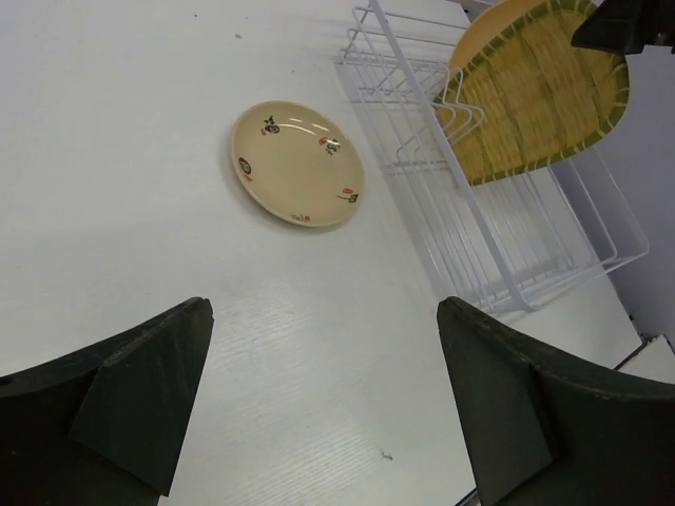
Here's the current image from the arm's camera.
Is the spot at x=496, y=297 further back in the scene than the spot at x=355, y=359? yes
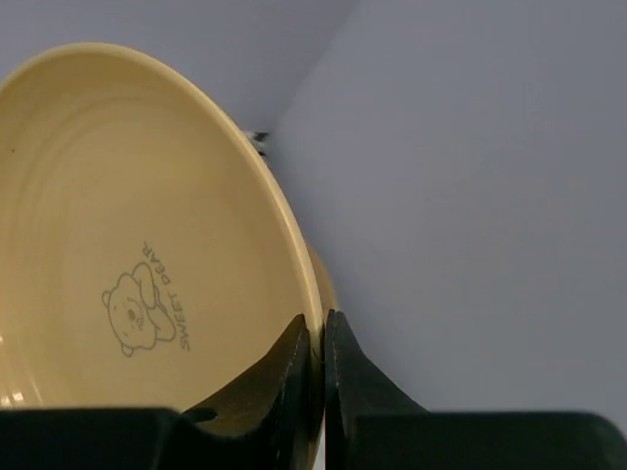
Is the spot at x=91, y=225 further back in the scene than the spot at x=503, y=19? no
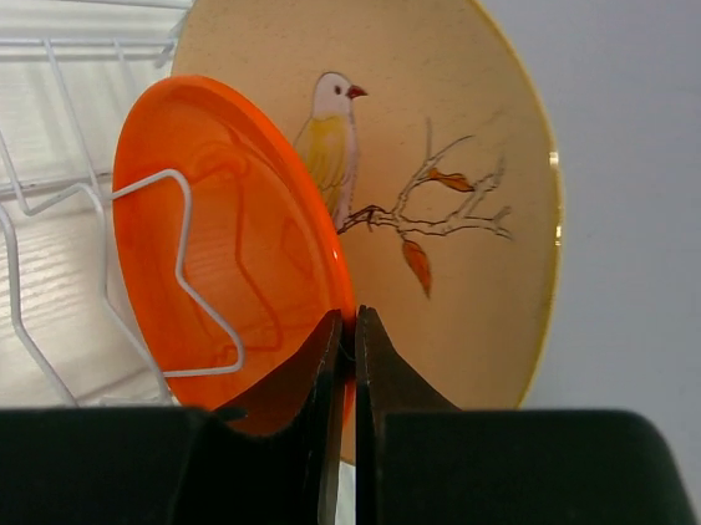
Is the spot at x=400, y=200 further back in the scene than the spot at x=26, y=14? no
